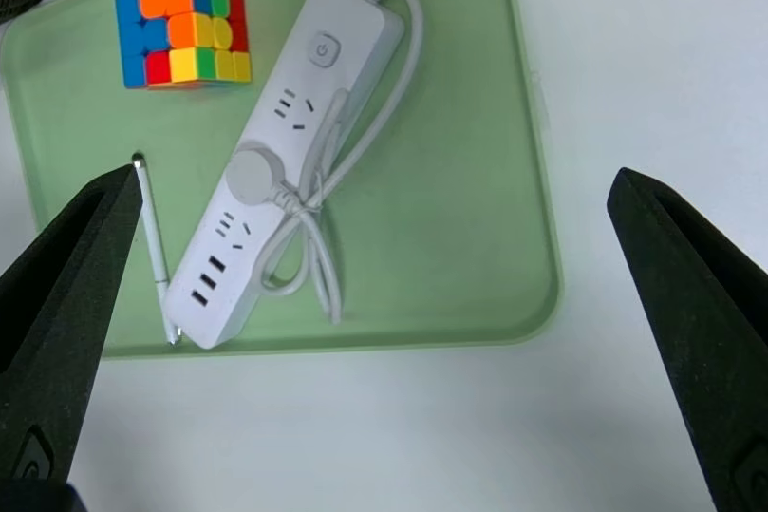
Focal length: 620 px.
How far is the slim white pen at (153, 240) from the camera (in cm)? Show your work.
Physical size ≈ 14.0 cm
Opposite edges: (136, 153), (175, 344)
Size in pixels = √((175 − 136)² + (344 − 153)²) = 195 px
Depth = focal length × physical size / size in pixels = 620 × 14.0 / 195 = 44.5 cm
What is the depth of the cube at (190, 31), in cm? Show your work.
Physical size ≈ 7.7 cm
Opposite edges: (118, 38), (246, 27)
Size in pixels = √((246 − 118)² + (38 − 27)²) = 128 px
Depth = focal length × physical size / size in pixels = 620 × 7.7 / 128 = 37.3 cm
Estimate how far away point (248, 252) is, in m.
0.377
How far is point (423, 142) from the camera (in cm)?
35.1
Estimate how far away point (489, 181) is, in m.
0.337
